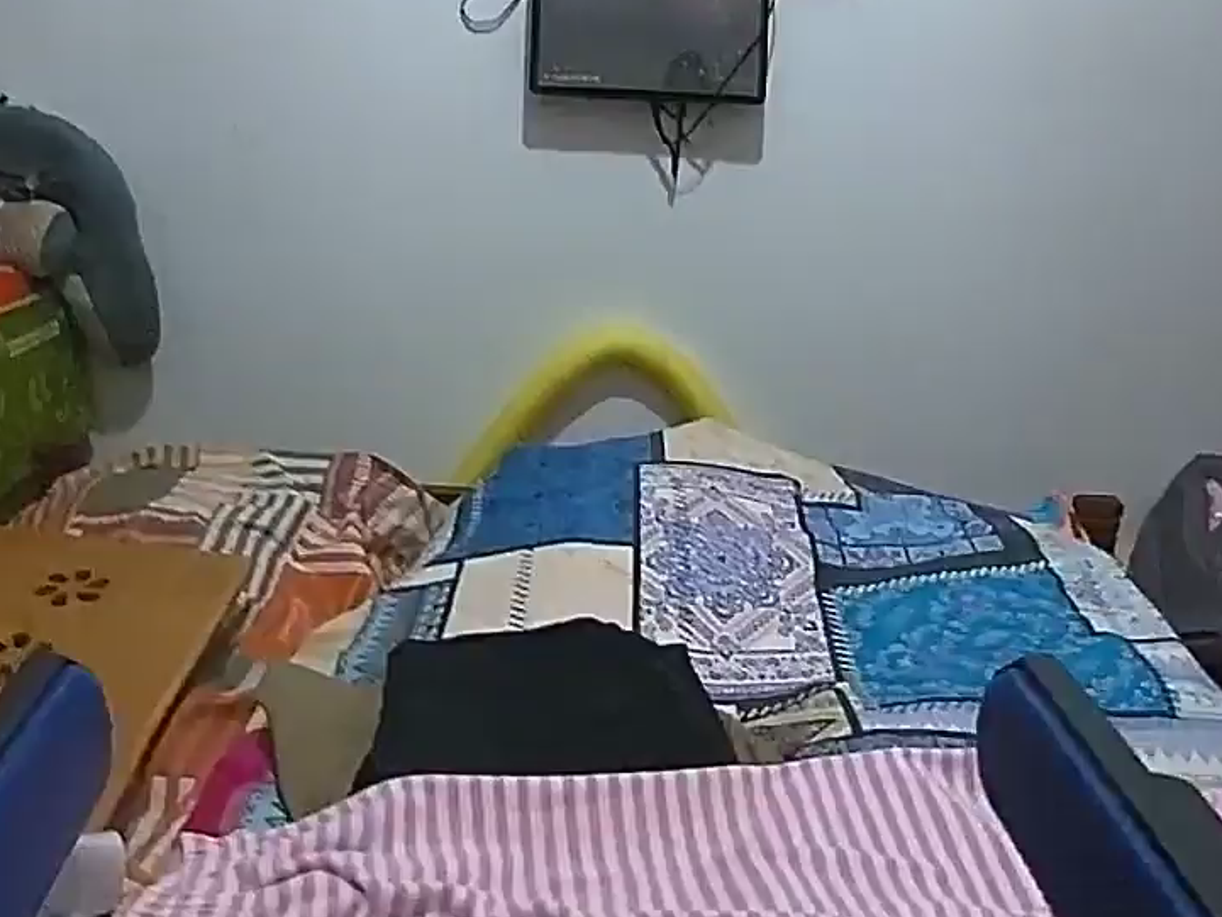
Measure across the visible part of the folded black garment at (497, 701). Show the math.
Physical size ≈ 22.7 cm
Edge pixels: (381, 708), (706, 690)
Apparent size = √((706 − 381)² + (708 − 690)²) = 325 px
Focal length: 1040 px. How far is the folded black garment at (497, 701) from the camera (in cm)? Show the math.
Distance from the camera = focal length × physical size ÷ apparent size = 1040 × 22.7 ÷ 325 = 72.6 cm
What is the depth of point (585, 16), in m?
1.68
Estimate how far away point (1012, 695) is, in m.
0.10
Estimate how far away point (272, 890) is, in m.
0.48
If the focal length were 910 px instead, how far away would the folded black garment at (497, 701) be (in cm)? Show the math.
Distance from the camera = focal length × physical size ÷ apparent size = 910 × 22.7 ÷ 325 = 63.6 cm
